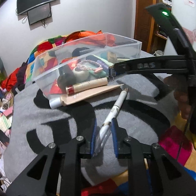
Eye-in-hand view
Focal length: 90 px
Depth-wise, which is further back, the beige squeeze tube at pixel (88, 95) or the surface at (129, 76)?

The surface at (129, 76).

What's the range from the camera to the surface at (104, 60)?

177 millimeters.

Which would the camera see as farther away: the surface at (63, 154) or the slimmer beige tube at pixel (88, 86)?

The slimmer beige tube at pixel (88, 86).

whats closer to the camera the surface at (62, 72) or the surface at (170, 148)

The surface at (170, 148).

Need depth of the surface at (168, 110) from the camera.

133 millimeters.

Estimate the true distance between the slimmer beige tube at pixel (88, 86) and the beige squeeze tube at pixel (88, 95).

18 millimeters.

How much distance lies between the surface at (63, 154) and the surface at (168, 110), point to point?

175 millimeters.

